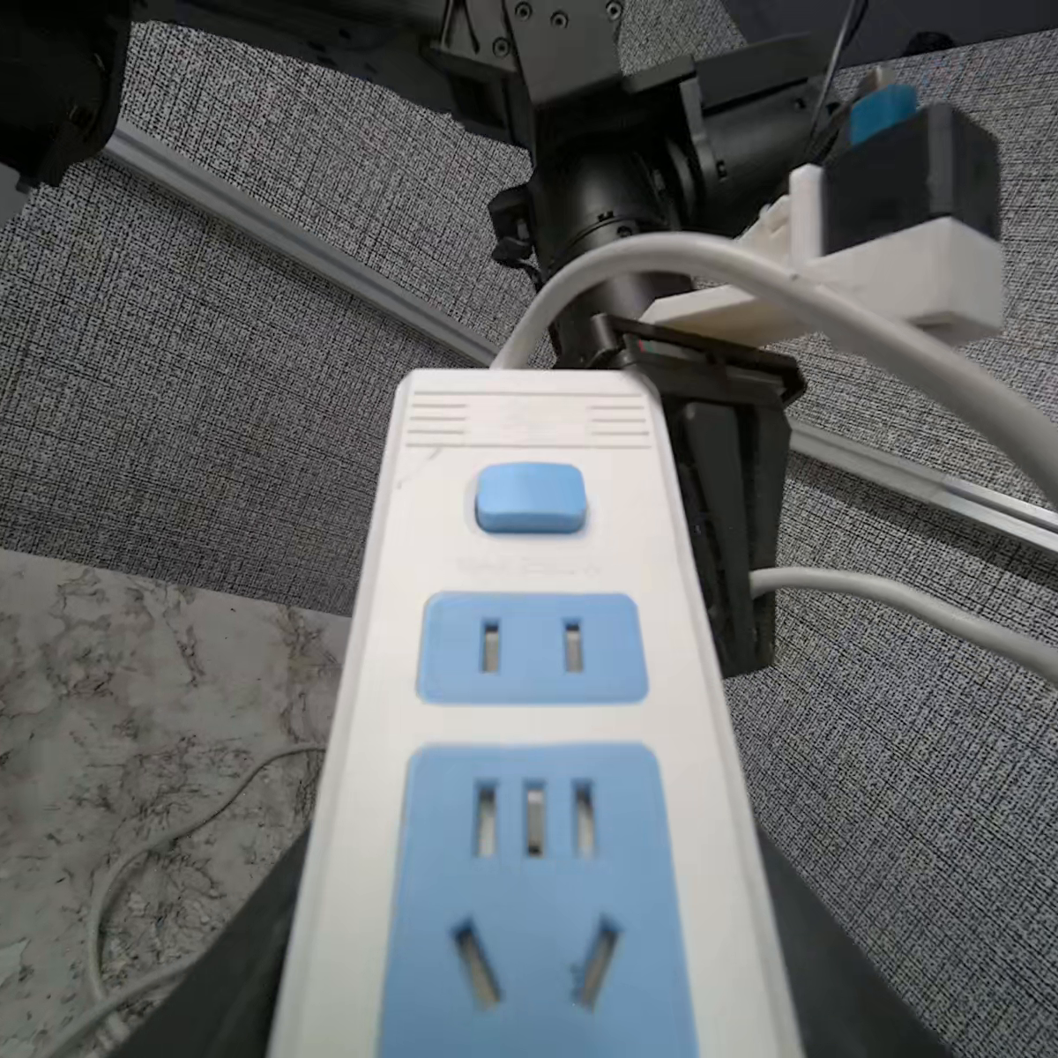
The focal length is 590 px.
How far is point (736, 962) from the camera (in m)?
0.069
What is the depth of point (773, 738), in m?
0.665
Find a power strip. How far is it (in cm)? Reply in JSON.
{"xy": [535, 894], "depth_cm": 7.5}
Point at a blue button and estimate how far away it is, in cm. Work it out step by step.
Pixel: (530, 497)
Edges: (476, 498), (584, 498)
Apparent span = 584 - 476 = 108 px
Real span ~ 2.0 cm
Distance = focal length * real span / apparent span = 590 * 2.0 / 108 = 10.9 cm
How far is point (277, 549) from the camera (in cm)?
80.4
